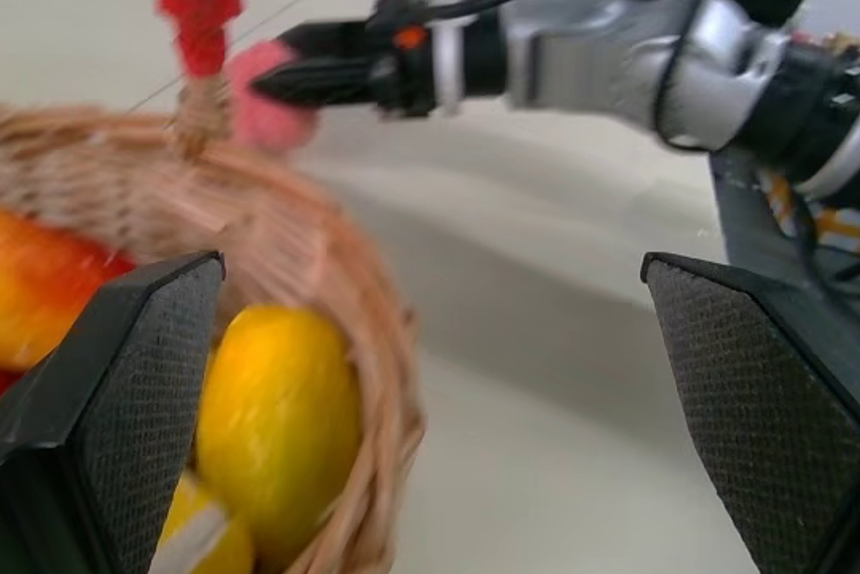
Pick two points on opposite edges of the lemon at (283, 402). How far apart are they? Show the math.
True span ≈ 7.4 cm
Edges: (261, 559), (297, 308)
Span in the image = √((297 − 261)² + (559 − 308)²) = 254 px
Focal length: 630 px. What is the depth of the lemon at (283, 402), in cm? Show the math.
Distance from the camera = focal length × true span / span in the image = 630 × 7.4 / 254 = 18.4 cm
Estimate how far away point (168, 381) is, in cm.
7.8
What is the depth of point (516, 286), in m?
0.33
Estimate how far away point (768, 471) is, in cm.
7.2
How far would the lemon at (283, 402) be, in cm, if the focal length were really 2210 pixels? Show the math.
Distance from the camera = focal length × true span / span in the image = 2210 × 7.4 / 254 = 64.4 cm
